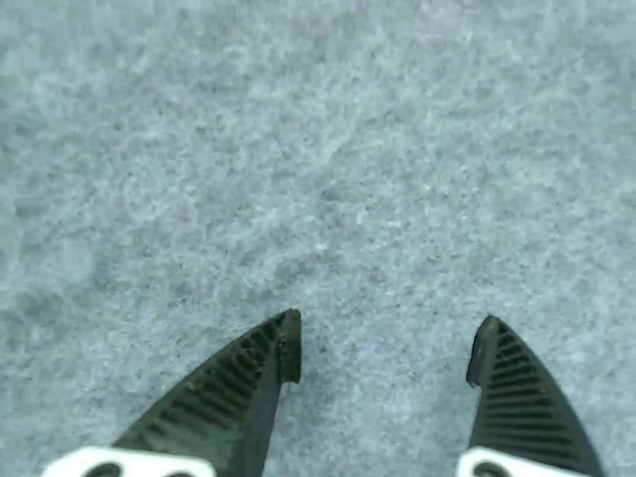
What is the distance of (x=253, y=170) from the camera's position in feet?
0.400

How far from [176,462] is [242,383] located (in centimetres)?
2.3

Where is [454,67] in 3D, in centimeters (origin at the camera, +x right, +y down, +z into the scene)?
(3.5, -4.8, 12.5)

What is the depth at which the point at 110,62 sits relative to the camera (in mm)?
119

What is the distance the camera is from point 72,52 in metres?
0.119

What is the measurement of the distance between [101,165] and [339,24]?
0.244 ft

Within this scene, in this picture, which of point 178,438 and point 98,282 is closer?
point 178,438

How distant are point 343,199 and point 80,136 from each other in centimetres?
7.1

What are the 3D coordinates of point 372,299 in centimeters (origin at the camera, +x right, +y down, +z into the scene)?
(1.2, 1.7, 12.4)

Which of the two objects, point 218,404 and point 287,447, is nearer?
point 218,404

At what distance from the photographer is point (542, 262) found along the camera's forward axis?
0.416ft

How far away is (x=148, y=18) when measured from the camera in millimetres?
120

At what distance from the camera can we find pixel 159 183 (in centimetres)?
12.1

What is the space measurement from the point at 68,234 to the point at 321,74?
0.080m

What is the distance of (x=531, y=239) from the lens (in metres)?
0.127

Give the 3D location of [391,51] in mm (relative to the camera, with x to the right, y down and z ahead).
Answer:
(17, -52, 124)

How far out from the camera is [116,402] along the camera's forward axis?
120mm

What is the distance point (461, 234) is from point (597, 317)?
46mm

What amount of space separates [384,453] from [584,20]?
5.28 inches

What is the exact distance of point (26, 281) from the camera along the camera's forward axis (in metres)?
0.118

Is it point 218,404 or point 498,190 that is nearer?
point 218,404
